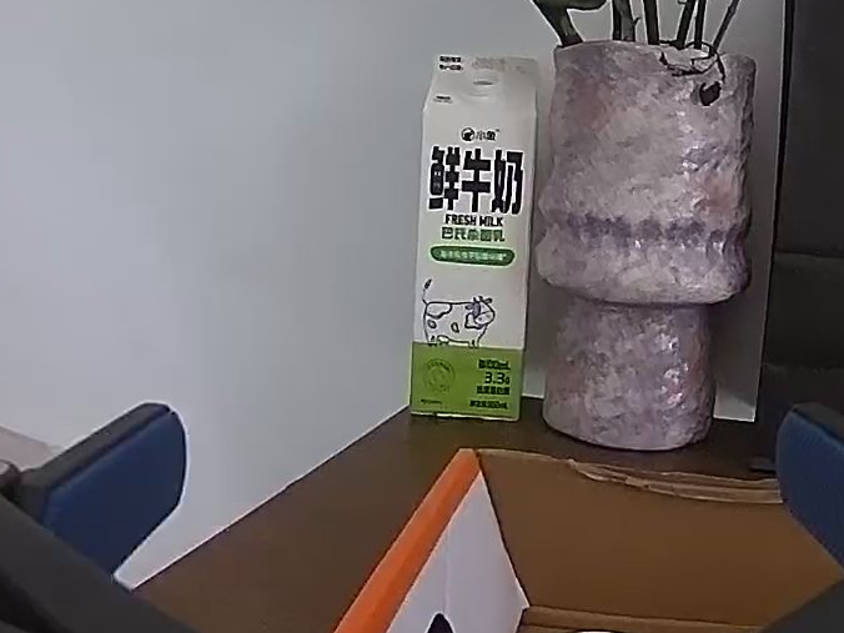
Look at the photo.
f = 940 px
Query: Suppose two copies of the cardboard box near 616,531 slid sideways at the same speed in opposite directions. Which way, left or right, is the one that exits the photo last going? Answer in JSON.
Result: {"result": "left"}
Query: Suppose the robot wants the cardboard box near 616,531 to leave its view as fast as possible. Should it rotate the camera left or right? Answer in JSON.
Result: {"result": "left"}
